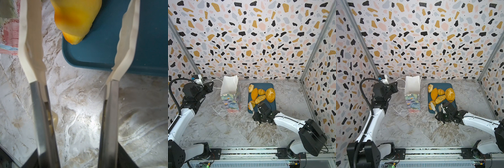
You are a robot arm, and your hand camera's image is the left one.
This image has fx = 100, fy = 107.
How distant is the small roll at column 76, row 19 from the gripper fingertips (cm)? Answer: about 12.1 cm
